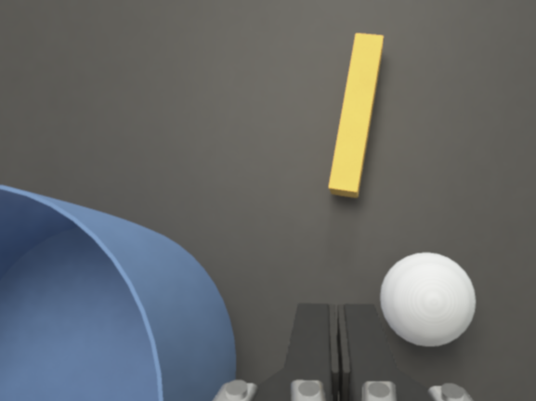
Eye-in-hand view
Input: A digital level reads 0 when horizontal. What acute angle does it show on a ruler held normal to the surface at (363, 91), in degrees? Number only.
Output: 90
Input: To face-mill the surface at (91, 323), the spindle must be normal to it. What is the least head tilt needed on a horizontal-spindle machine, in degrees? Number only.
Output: 90
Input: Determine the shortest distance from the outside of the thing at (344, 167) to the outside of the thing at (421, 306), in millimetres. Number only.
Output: 38
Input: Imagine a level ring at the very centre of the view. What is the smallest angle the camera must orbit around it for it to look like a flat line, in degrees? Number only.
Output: 73
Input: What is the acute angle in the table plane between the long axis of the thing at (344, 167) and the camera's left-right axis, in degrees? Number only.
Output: 79
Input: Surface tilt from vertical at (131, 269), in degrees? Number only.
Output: 0
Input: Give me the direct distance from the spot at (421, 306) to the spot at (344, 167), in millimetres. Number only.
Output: 74
